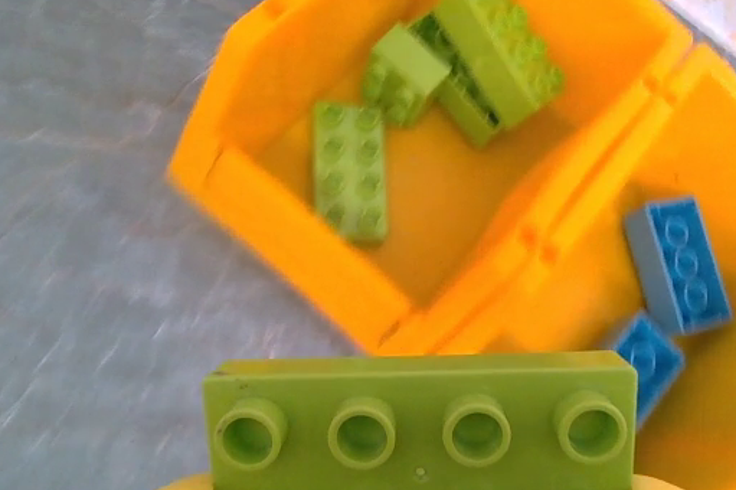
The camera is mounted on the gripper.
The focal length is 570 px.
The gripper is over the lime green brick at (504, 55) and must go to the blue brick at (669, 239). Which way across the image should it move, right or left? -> right
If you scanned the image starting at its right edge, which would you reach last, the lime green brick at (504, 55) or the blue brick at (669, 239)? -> the lime green brick
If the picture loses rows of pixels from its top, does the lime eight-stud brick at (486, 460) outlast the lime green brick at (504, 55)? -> yes
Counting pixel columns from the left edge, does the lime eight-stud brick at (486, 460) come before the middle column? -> no
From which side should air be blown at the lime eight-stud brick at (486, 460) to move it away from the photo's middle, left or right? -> left
